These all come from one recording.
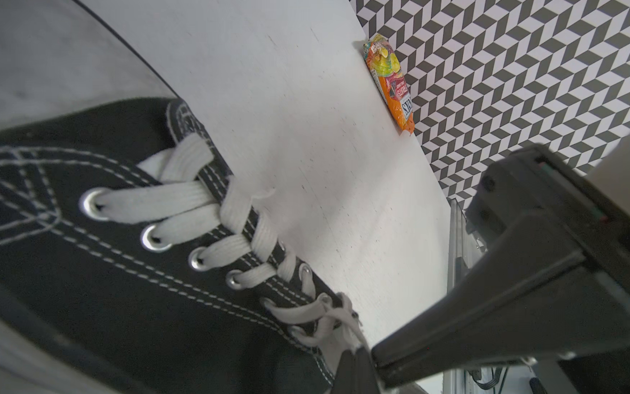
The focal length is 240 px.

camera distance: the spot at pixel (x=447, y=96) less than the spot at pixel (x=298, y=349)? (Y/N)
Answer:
N.
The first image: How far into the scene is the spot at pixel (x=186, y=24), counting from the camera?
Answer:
Around 17.8 centimetres.
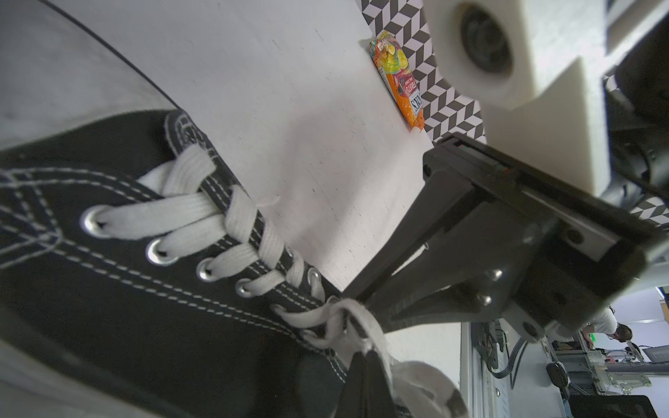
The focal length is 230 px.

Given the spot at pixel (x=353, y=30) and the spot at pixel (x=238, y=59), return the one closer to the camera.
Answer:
The spot at pixel (x=238, y=59).
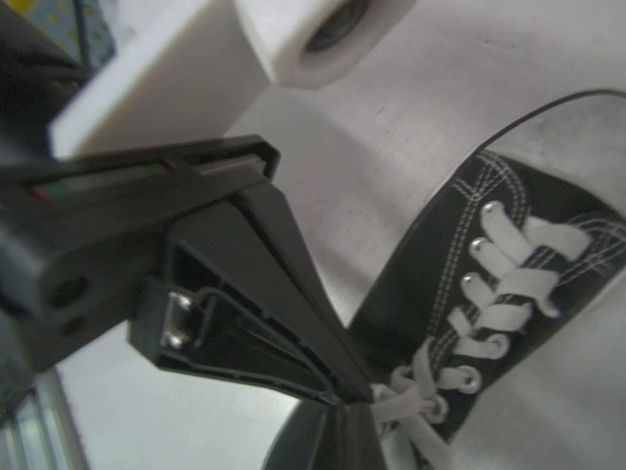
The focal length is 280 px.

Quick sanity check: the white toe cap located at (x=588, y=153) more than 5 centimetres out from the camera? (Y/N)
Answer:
Y.
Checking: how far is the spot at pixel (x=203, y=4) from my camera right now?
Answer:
Around 6.3 centimetres.
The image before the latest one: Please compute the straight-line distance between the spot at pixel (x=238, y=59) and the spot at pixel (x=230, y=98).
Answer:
Around 4.1 centimetres.
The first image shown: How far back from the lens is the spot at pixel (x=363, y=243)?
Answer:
Around 24.4 centimetres.
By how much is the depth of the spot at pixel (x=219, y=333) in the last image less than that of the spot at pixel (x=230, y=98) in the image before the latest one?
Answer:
5.5 centimetres.
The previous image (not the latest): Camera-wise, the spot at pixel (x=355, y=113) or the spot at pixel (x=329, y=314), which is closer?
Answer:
The spot at pixel (x=329, y=314).
